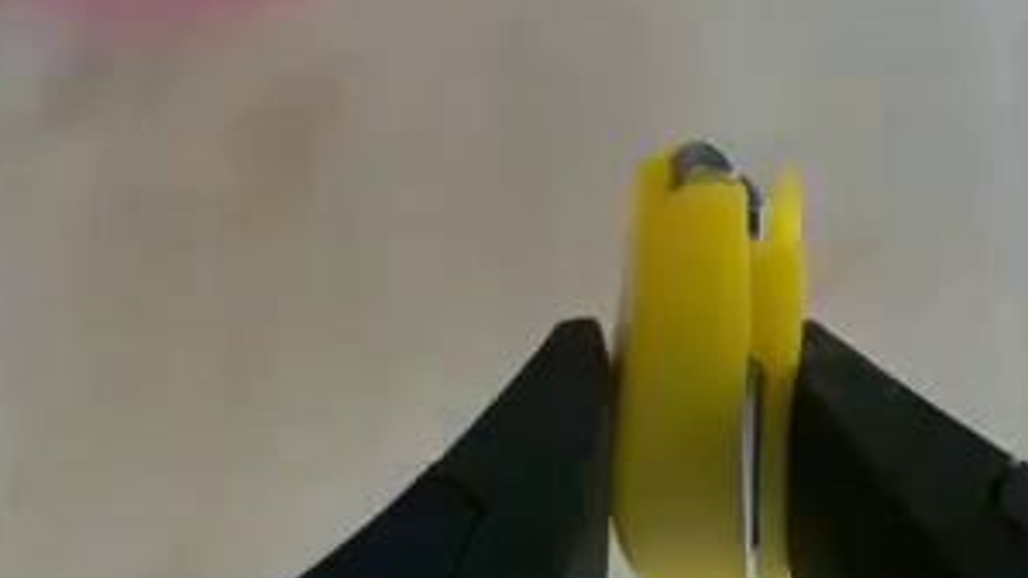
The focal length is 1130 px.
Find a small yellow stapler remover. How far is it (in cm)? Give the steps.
Pixel: (696, 366)
Endpoints: (622, 373), (797, 381)
Size in the image = √((797 - 622)² + (381 - 373)²) = 175 px
Actual size ≈ 1.5 cm
Distance = focal length × actual size / size in the image = 1130 × 1.5 / 175 = 9.7 cm
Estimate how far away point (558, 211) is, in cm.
13.6
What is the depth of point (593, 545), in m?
0.079
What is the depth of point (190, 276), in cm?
13.3
